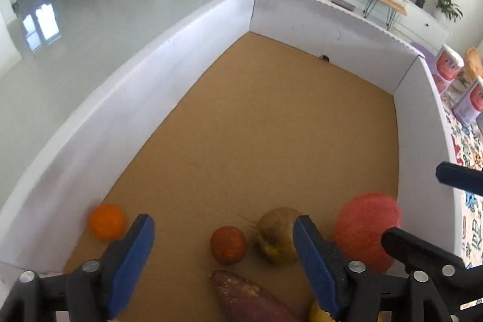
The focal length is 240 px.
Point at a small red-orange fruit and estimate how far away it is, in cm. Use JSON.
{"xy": [228, 245], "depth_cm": 17.2}
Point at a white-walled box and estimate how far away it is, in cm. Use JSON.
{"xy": [156, 55], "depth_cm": 18.1}
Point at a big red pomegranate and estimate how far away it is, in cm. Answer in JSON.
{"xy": [368, 229], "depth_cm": 13.8}
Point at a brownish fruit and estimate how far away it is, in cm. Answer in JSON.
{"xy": [276, 240], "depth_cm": 15.8}
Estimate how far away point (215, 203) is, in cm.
21.1
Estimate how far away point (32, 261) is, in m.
0.119
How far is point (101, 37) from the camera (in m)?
1.315
